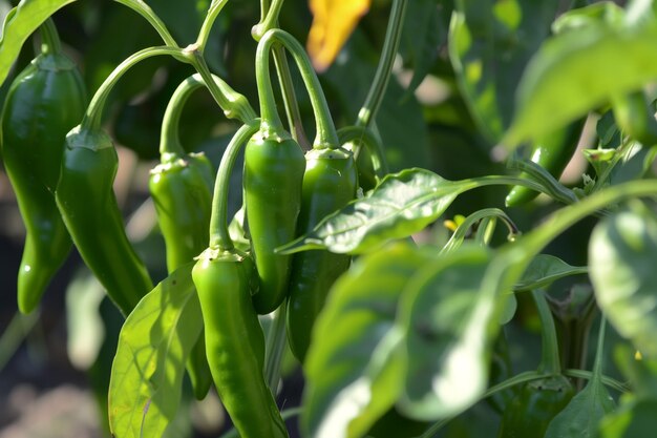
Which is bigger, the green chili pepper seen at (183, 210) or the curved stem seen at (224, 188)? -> The green chili pepper.
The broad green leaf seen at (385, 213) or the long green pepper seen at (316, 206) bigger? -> The long green pepper.
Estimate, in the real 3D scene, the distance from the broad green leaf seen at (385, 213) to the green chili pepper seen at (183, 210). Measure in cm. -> 17 centimetres.
